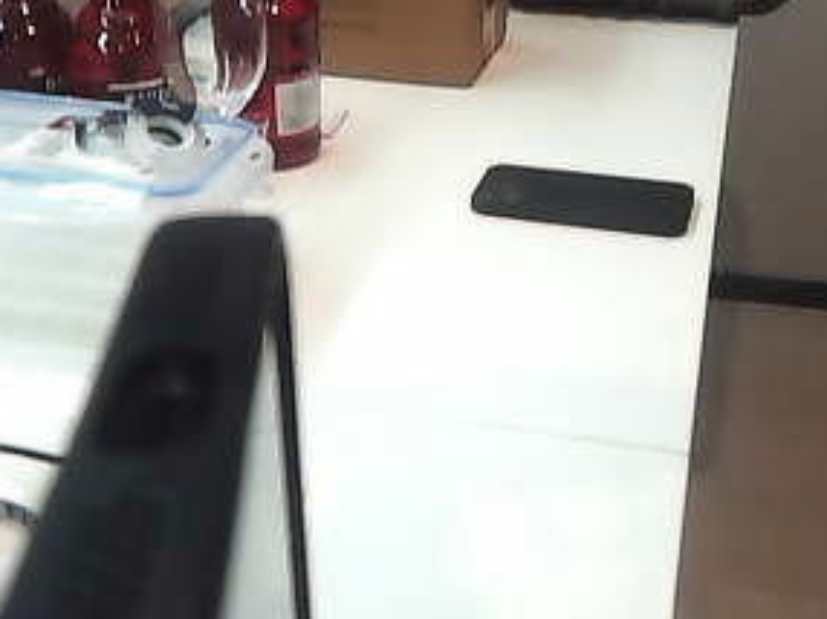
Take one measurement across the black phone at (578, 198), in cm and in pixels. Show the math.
Real size ≈ 16.2 cm
Endpoints: (479, 188), (692, 211)
Size in pixels = √((692 − 479)² + (211 − 188)²) = 214 px
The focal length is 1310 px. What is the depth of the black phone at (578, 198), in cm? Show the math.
Depth = focal length × real size ÷ size in pixels = 1310 × 16.2 ÷ 214 = 99.2 cm
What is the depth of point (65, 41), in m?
1.006
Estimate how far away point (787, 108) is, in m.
2.155
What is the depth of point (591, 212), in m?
0.981
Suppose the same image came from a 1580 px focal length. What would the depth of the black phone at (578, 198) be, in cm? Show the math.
Depth = focal length × real size ÷ size in pixels = 1580 × 16.2 ÷ 214 = 119.6 cm
